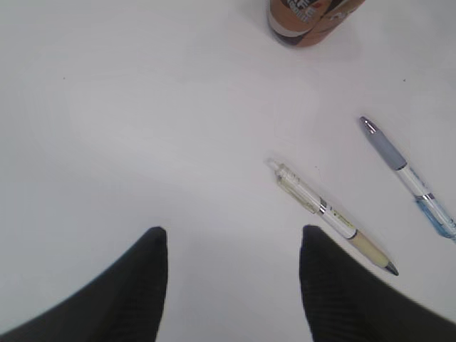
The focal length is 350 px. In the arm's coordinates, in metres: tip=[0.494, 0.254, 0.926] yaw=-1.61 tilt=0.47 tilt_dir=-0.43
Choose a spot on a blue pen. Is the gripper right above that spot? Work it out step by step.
Blue pen: at (410, 179)
Going straight down, the gripper lands at: (194, 211)
Error right in the image ≈ 0.187 m
Error up in the image ≈ 0.027 m
Image right, in the arm's axes = (cos(yaw), sin(yaw)) = (cos(-1.61), sin(-1.61)) = (-0.039, -0.999)
Image up, in the arm's axes = (-sin(yaw), cos(yaw)) = (0.999, -0.039)
Move = error right * image right + error up * image up = 0.187 * (-0.039, -0.999) + 0.027 * (0.999, -0.039) = (0.020, -0.188) m
Target = tip + move = (0.494, 0.254) + (0.020, -0.188) = (0.514, 0.066) m
Length of the move = sqrt(0.020^2 + (-0.188)^2) = 0.189 m
Lined up (within 0.02 m)? 0.189 >= 0.02, so no
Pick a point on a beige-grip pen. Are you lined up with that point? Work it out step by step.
Beige-grip pen: at (331, 217)
Going straight down, the gripper lands at: (194, 211)
Error right in the image ≈ 0.113 m
Error up in the image ≈ -0.006 m
Image right, in the arm's axes = (cos(yaw), sin(yaw)) = (cos(-1.61), sin(-1.61)) = (-0.039, -0.999)
Image up, in the arm's axes = (-sin(yaw), cos(yaw)) = (0.999, -0.039)
Move = error right * image right + error up * image up = 0.113 * (-0.039, -0.999) + (-0.006) * (0.999, -0.039) = (-0.010, -0.113) m
Target = tip + move = (0.494, 0.254) + (-0.010, -0.113) = (0.484, 0.141) m
Length of the move = sqrt((-0.010)^2 + (-0.113)^2) = 0.113 m
Lined up (within 0.02 m)? 0.113 >= 0.02, so no
